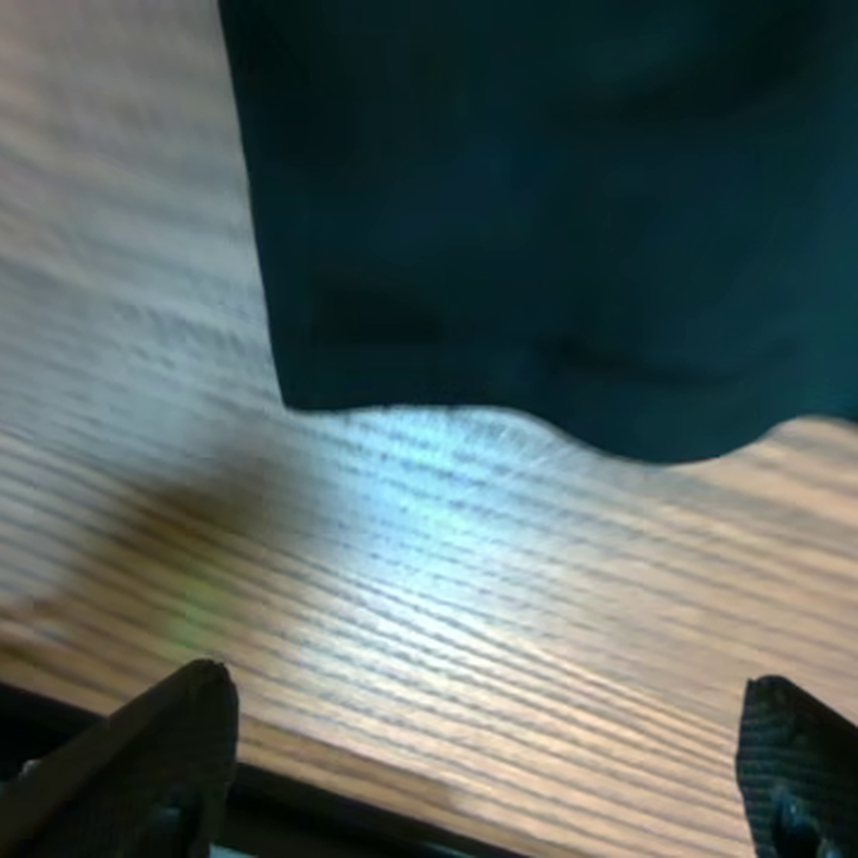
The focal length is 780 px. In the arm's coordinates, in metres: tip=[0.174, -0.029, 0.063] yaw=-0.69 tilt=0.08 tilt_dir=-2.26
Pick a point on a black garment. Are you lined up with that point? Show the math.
Black garment: pixel (678, 222)
Where the gripper would land: (491, 396)
Error right in the image ≈ 0.035 m
Error up in the image ≈ 0.038 m
Image right, in the arm's axes = (cos(yaw), sin(yaw)) = (cos(-0.69), sin(-0.69)) = (0.771, -0.637)
Image up, in the arm's axes = (-sin(yaw), cos(yaw)) = (0.637, 0.771)
Move = error right × image right + error up × image up = 0.035 × (0.771, -0.637) + 0.038 × (0.637, 0.771) = (0.051, 0.007) m
Target = tip + move = (0.174, -0.029) + (0.051, 0.007) = (0.225, -0.022) m
Length of the move = √(0.051² + 0.007²) = 0.051 m
Lined up (within 0.02 m)? 0.051 ≥ 0.02, so no
